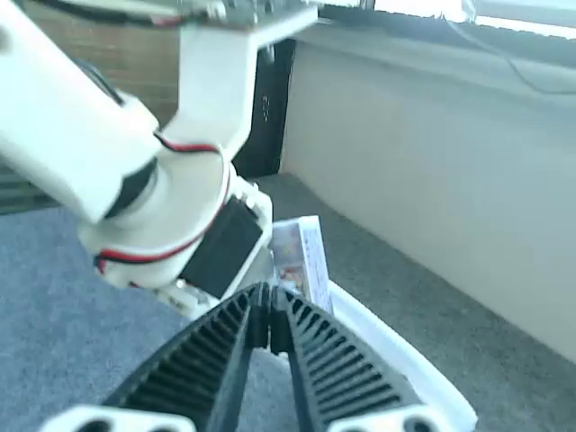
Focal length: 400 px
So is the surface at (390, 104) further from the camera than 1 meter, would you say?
no
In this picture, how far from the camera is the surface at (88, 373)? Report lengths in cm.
34 centimeters
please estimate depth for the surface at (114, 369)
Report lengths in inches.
14 inches
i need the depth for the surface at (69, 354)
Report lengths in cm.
35 centimeters
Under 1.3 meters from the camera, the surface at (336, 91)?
yes
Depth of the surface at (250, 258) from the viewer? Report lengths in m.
0.16 meters
